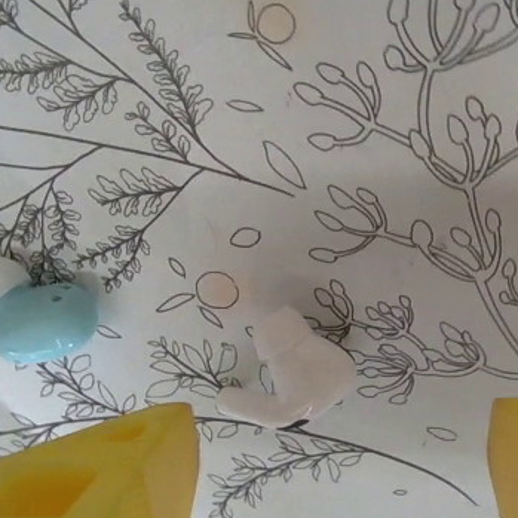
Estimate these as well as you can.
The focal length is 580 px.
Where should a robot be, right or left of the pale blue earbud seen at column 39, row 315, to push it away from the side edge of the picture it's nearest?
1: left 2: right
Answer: 1
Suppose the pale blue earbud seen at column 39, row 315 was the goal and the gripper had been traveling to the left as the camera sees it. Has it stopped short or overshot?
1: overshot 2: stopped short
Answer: 2
